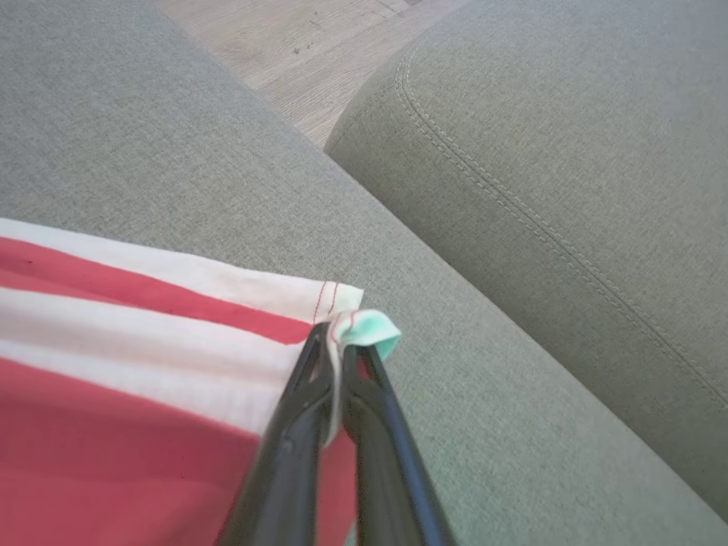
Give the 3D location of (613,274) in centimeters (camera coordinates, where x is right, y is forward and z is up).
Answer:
(17.3, 27.2, -0.1)

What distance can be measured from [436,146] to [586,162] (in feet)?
0.351

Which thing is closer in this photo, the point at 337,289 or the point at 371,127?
the point at 337,289

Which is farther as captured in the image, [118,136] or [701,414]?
[701,414]

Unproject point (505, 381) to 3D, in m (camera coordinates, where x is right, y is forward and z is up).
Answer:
(0.067, 0.180, -0.052)

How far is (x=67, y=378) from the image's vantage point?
0.372 ft

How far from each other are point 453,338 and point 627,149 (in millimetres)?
225

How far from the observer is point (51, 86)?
0.176 meters

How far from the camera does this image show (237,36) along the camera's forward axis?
766 millimetres

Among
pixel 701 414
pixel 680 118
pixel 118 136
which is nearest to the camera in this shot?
pixel 118 136

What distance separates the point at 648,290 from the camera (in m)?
0.269

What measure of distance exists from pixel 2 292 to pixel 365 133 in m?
0.266

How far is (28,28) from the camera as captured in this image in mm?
191

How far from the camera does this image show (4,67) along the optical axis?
17.3 cm

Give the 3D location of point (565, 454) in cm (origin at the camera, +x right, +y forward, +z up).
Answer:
(9.2, 17.0, -8.3)

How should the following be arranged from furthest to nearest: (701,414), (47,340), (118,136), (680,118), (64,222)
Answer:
1. (680,118)
2. (701,414)
3. (118,136)
4. (64,222)
5. (47,340)

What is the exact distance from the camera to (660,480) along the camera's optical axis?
0.187 m

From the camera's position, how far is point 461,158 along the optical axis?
28.9 centimetres

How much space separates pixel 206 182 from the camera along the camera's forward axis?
17.7 centimetres

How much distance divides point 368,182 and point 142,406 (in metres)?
0.253

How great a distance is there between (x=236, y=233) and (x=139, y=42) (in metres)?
0.146

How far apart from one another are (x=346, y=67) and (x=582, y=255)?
692 mm

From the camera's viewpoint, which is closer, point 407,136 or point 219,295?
point 219,295
